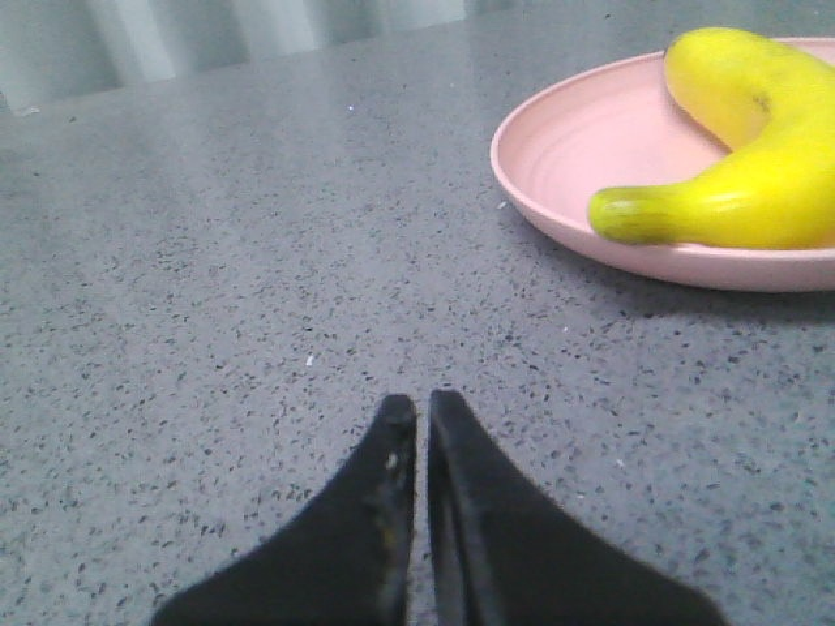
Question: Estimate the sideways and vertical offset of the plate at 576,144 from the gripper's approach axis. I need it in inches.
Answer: 3.2 inches to the right, then 1.0 inches up.

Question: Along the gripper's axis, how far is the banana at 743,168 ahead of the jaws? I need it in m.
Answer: Approx. 0.094 meters.

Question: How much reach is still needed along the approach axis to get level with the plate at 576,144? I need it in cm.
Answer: Approx. 22.3 centimeters.

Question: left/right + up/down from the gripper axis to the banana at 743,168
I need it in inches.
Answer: 3.9 inches to the right, then 1.5 inches up.

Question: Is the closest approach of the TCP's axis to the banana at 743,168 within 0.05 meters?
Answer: No.

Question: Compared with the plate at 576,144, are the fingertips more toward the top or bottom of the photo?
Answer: Bottom.

